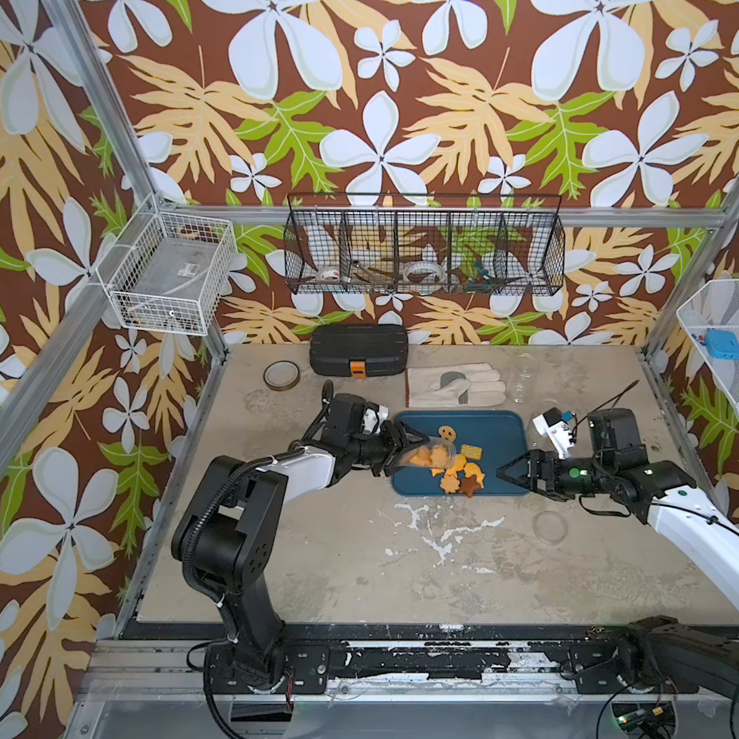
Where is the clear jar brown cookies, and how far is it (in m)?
(521, 383), 1.115 m
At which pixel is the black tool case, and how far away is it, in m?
(352, 351), 1.156 m
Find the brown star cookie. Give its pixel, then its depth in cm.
(470, 485), 95.4 cm
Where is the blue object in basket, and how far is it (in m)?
(722, 344), 0.878 m
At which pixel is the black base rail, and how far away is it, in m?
(451, 660), 0.771 m
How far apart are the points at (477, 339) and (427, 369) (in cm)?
18.2
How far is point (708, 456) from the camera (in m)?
1.056
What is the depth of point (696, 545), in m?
0.517
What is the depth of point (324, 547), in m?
0.895
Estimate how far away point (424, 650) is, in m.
0.788
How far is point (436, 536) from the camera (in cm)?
90.8
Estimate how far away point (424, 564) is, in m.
0.876
